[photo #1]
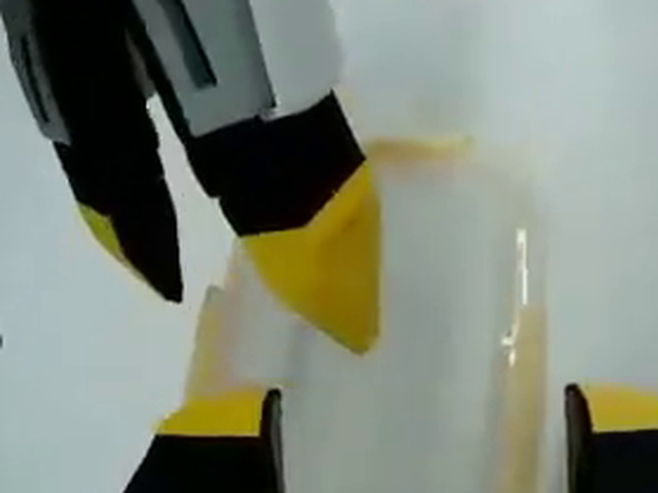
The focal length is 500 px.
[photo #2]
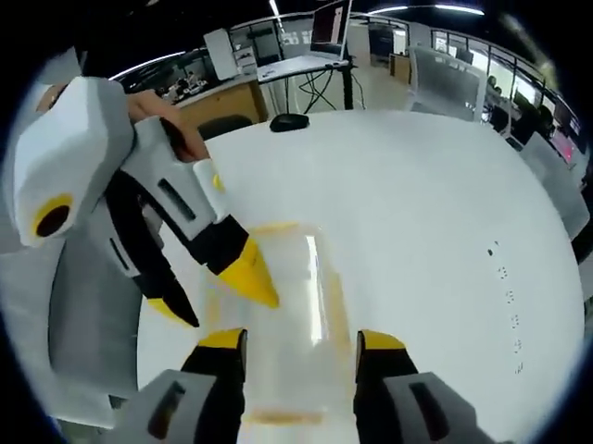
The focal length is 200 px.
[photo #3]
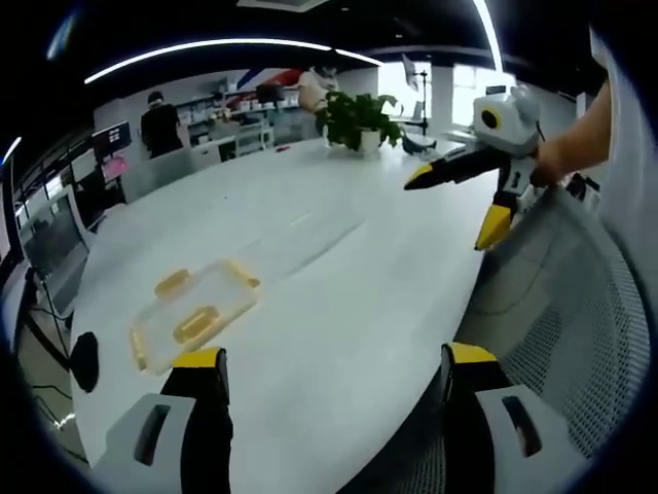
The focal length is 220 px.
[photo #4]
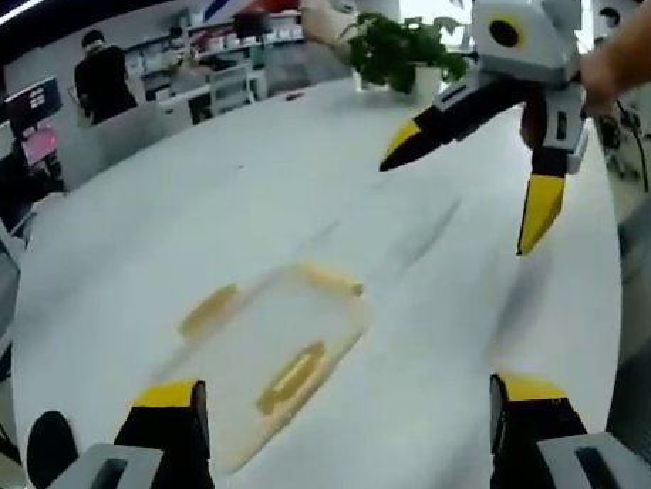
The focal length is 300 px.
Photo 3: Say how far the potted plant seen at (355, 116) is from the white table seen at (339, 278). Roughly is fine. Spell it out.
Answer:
Twenty-seven inches.
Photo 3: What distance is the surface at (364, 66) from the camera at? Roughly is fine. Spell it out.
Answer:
One hundred seventy-two inches.
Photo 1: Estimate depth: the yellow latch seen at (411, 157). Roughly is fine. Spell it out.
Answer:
Ten inches.
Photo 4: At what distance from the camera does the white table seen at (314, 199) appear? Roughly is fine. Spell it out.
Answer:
Sixteen inches.
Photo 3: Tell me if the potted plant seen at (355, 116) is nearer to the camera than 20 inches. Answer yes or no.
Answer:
No.
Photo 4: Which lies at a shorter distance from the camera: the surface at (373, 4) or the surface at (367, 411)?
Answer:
The surface at (367, 411).
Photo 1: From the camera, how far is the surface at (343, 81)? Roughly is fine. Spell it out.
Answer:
Twelve inches.
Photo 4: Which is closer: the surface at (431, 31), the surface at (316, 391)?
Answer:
The surface at (316, 391).
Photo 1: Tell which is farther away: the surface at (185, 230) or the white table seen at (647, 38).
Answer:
The surface at (185, 230).
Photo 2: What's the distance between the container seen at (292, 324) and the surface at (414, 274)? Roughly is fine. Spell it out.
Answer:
Six inches.
